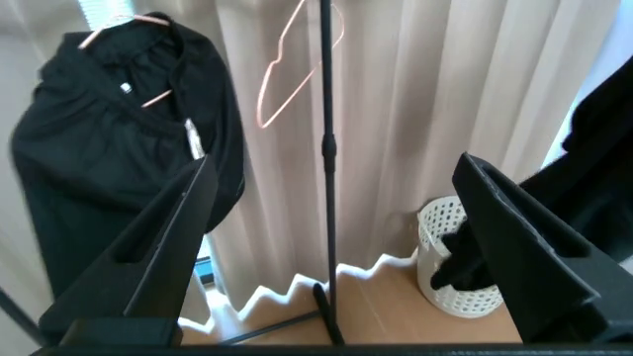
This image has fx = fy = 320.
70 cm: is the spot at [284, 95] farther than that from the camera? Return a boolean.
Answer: True
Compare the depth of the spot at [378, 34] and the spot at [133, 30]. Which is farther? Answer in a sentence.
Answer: Of the spot at [378, 34] and the spot at [133, 30], the more distant from the viewpoint is the spot at [378, 34].
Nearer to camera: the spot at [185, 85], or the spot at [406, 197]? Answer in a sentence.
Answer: Between the spot at [185, 85] and the spot at [406, 197], the lens is nearest to the spot at [185, 85].
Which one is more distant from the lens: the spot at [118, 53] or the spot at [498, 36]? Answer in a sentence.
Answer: Seen from the camera, of the spot at [118, 53] and the spot at [498, 36] the further one is the spot at [498, 36].
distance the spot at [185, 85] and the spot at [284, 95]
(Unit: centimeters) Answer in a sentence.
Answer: Measured point to point, the spot at [185, 85] and the spot at [284, 95] are 30.6 cm apart.
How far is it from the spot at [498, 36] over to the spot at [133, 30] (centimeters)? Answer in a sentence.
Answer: The spot at [133, 30] lies at a distance from the spot at [498, 36] of about 93.2 cm.
